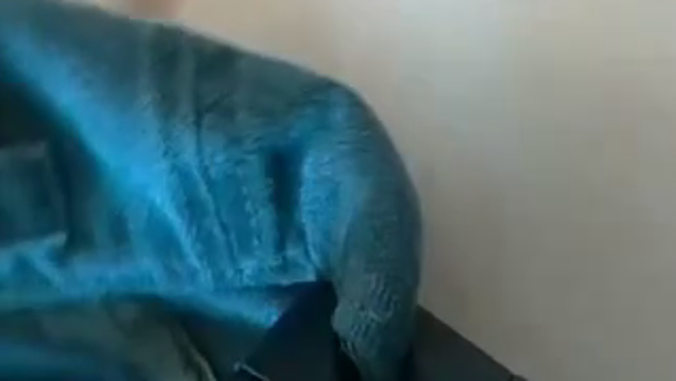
what depth is the spot at <318, 278> at
Answer in cm. Return JSON.

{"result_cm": 10.9}

Tell me the distance between the spot at <318, 278> and the spot at <636, 11>. Answer in cm. Return JSON.

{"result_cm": 7.2}

So how far is the spot at <395, 9> from the spot at <3, 354> in cm? Return JSON.

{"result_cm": 10.0}

Along the viewing direction, how far away is the spot at <3, 354> in cm? Return JSON.

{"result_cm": 12.7}

The spot at <397, 125> is how far from the spot at <111, 3> in cm? Return JSON.

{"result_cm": 6.8}

How far into the scene is the spot at <329, 51>, counting from the camera in cm? Return JSON.

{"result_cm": 13.4}

camera to the spot at <636, 11> distance pls
Answer in cm. Return JSON.

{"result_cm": 12.2}

I'd like the distance from the camera to the spot at <111, 3>. Answer in cm. Return JSON.

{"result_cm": 14.6}

